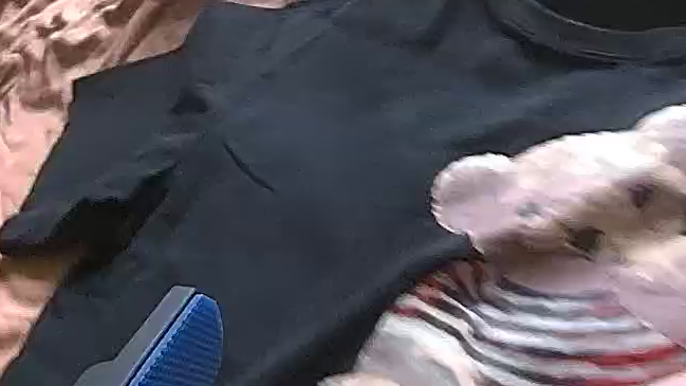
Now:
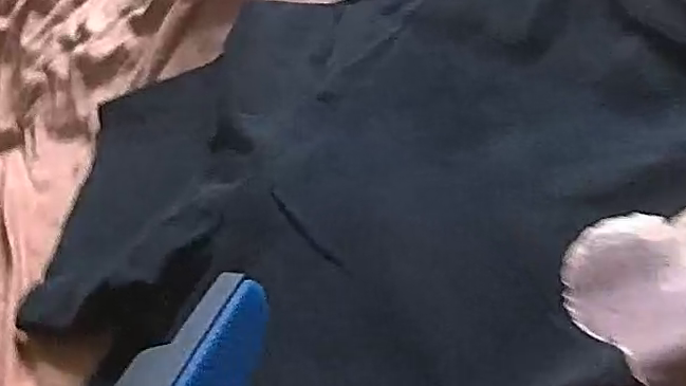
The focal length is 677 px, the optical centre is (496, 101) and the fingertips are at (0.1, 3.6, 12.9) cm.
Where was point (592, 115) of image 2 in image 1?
[466, 89]
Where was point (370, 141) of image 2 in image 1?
[299, 106]
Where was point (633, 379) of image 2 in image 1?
[474, 250]
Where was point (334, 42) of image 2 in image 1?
[276, 38]
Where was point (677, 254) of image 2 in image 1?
[515, 179]
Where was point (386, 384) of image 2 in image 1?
[298, 265]
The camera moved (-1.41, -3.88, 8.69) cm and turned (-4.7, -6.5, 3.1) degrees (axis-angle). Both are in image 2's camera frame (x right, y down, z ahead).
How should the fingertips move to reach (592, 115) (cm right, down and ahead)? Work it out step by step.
In image 1: (466, 89)
Lens distortion: small
Corrected for the turn = (466, 89) rotated by (4.7, 6.5, -3.1) degrees = (541, 33)
Disparity in y = 33 - 115 = -82 px
Pixels from centre = 33 - 101 = -68 px
Depth = (focal length * move down - pixels from centre * move ahead) / disparity = (677 * (-3.88) - (-68) * 8.69) / (-82) = (-2626.76 - (-590.92)) / (-82) = -2035.84 / (-82) = 24.8 cm
Right of the camera = (x - centre x) * depth / focal length = (592 - 496) * 24.8 / 677 = 3.5 cm
Down from the camera = (y - centre y) * depth / focal length = (115 - 101) * 24.8 / 677 = 0.5 cm
Offset = (right, down, depth) - fingertips = (3.5, 0.5, 24.8) - (0.1, 3.6, 12.9) = (3.4, -3.1, 11.9) cm
Between the fingers? no
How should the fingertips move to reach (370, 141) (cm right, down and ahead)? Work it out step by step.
In image 1: (299, 106)
Lens distortion: small
Corrected for the turn = (299, 106) rotated by (4.7, 6.5, -3.1) degrees = (379, 59)
Disparity in y = 59 - 141 = -82 px
Pixels from centre = 59 - 101 = -42 px
Depth = (focal length * move down - pixels from centre * move ahead) / disparity = (677 * (-3.88) - (-42) * 8.69) / (-82) = (-2626.76 - (-364.98)) / (-82) = -2261.78 / (-82) = 27.6 cm
Right of the camera = (x - centre x) * depth / focal length = (370 - 496) * 27.6 / 677 = -5.1 cm
Down from the camera = (y - centre y) * depth / focal length = (141 - 101) * 27.6 / 677 = 1.6 cm
Offset = (right, down, depth) - fingertips = (-5.1, 1.6, 27.6) - (0.1, 3.6, 12.9) = (-5.2, -2.0, 14.7) cm
Between the fingers? no
